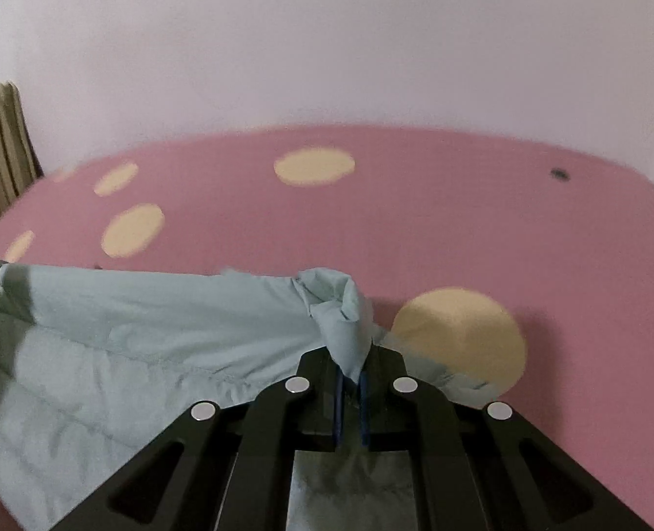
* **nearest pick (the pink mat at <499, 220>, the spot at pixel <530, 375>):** The spot at pixel <530, 375>.
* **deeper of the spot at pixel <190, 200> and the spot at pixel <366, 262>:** The spot at pixel <190, 200>.
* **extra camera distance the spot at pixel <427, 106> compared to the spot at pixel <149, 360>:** 23.9 centimetres.
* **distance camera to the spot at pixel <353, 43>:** 38.3 centimetres.
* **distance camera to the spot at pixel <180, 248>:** 30.0 centimetres.
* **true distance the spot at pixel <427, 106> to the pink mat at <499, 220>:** 26.9 centimetres.
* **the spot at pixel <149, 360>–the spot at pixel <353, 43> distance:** 50.1 centimetres.
